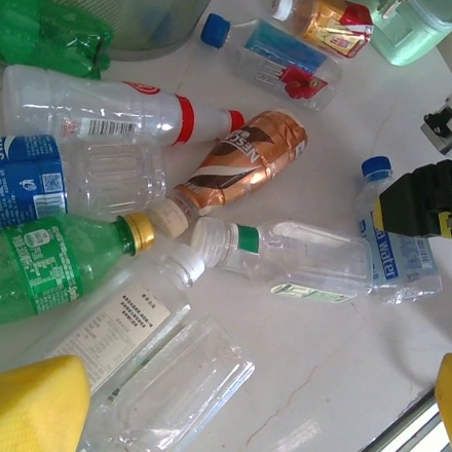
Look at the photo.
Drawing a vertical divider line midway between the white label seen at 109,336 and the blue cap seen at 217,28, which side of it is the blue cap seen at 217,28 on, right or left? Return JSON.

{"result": "right"}

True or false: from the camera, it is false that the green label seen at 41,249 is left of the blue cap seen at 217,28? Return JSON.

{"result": "false"}

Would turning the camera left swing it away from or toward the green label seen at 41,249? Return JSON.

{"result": "toward"}

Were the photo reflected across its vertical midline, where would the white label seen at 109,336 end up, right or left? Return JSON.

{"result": "right"}

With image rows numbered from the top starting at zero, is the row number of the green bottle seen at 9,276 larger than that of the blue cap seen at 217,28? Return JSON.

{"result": "yes"}

